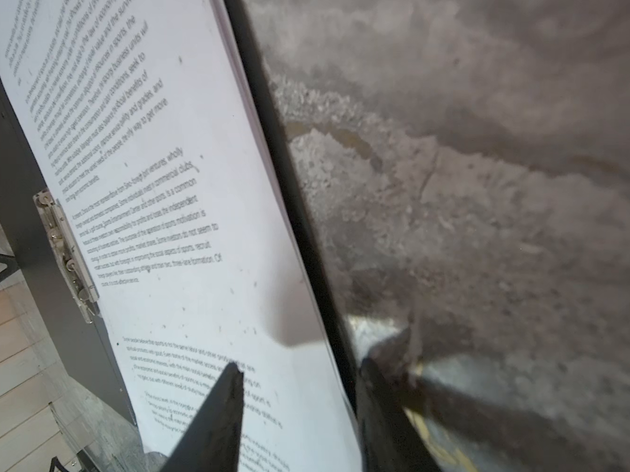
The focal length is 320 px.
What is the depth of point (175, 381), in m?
0.18
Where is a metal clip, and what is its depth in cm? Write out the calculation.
Position in the image: (61, 241)
Opposite edges: (40, 191), (93, 315)
Size in pixels = √((93 − 40)² + (315 − 191)²) = 135 px
Physical size ≈ 9.6 cm
Depth = focal length × physical size ÷ size in pixels = 320 × 9.6 ÷ 135 = 22.8 cm
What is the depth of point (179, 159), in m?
0.11
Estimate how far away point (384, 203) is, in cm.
7.6
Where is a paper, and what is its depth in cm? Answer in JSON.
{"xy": [106, 37], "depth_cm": 11.8}
